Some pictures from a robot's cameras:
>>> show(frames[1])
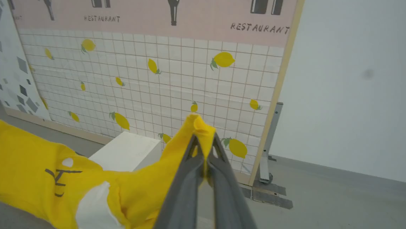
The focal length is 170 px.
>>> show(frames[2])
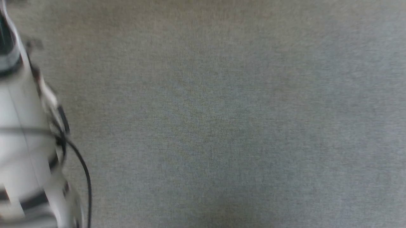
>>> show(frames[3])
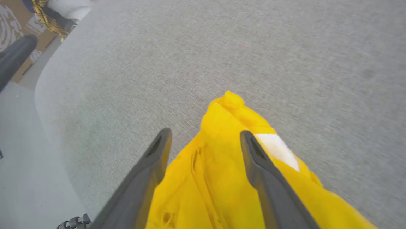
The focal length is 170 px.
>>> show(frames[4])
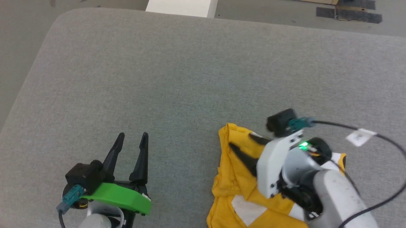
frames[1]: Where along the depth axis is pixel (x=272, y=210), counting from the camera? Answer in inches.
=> 27.3
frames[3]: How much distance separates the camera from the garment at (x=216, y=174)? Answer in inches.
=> 5.3
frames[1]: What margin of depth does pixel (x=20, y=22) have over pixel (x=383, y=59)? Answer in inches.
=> 7.2
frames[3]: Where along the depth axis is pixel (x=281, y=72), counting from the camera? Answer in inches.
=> 6.7
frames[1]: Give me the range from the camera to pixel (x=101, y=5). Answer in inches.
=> 24.9
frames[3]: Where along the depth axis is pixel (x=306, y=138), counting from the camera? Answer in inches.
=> 5.6
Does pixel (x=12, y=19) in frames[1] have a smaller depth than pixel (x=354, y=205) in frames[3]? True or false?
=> false
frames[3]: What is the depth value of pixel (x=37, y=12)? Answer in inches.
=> 45.1
